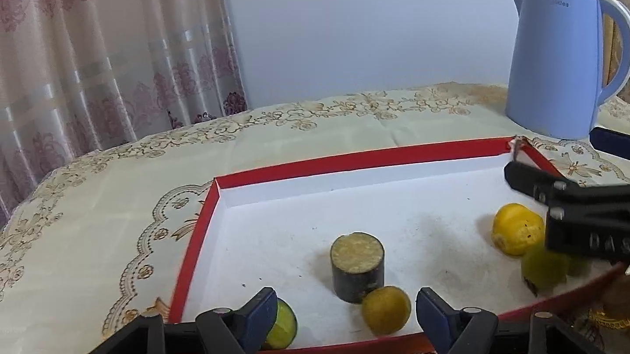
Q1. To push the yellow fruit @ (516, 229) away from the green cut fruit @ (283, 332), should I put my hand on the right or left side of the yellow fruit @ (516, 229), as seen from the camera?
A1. Left

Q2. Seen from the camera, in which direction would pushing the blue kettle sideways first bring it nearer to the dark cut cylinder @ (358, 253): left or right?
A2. Left

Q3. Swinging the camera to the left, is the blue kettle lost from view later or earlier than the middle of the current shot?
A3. Earlier

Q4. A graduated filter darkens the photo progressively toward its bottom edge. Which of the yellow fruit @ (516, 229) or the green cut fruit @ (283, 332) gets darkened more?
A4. The green cut fruit

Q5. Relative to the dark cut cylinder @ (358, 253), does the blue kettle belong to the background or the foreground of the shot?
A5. The background

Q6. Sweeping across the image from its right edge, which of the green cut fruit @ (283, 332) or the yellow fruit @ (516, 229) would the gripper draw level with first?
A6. The yellow fruit

